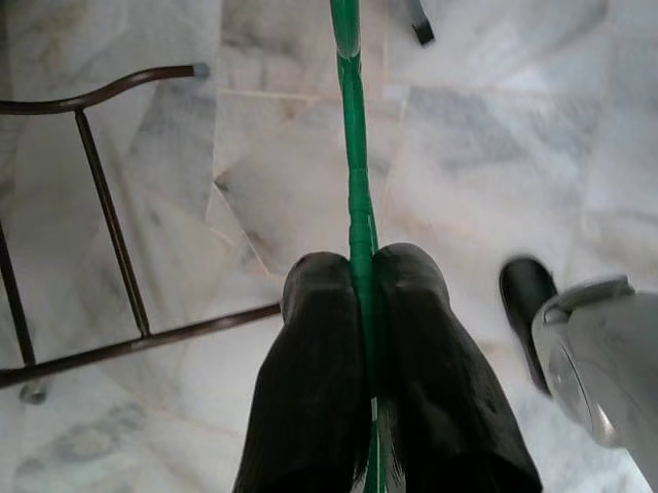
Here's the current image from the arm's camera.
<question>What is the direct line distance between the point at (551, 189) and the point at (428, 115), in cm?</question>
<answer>~20.5 cm</answer>
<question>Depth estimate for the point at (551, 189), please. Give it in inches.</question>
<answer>Somewhere near 22.7 in.</answer>
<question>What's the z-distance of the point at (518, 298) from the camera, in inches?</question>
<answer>Roughly 22.0 in from the viewpoint.</answer>
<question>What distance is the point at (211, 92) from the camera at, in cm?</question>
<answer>It's 75.5 cm away.</answer>
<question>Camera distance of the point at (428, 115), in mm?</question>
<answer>628 mm from the camera.</answer>
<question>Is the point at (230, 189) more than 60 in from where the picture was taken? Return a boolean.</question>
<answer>false</answer>
